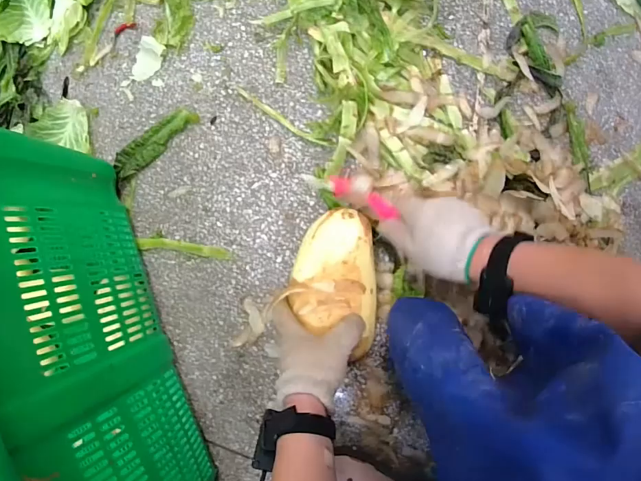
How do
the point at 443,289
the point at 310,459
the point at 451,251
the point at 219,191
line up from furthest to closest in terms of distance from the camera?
the point at 219,191 → the point at 443,289 → the point at 451,251 → the point at 310,459

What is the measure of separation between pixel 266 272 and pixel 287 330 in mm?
113

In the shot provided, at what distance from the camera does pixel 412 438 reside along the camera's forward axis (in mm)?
521

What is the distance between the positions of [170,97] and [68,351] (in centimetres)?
38.2

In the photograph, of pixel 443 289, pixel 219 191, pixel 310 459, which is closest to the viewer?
pixel 310 459

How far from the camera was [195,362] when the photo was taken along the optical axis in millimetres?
568

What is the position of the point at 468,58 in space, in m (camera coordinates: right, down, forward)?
(0.201, -0.226, 0.488)

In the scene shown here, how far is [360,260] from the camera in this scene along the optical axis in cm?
46.5

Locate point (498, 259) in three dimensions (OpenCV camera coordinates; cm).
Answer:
(16.6, 1.9, 36.8)

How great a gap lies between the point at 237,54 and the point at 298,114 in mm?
127

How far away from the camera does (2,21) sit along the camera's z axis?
1.764 feet

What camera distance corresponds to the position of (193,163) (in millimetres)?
557

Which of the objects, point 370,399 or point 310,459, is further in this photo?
point 370,399

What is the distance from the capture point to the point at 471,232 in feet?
1.325

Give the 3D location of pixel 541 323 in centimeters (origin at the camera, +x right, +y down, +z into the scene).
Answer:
(17.4, 6.5, 29.2)

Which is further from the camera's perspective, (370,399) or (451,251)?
(370,399)

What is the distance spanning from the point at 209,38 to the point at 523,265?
50.0 centimetres

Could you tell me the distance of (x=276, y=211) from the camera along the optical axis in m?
0.541

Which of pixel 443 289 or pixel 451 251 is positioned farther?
pixel 443 289

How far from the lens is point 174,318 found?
1.888 feet

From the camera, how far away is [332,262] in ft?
1.515

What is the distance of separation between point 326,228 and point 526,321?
0.240 m

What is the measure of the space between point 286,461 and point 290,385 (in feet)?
0.254
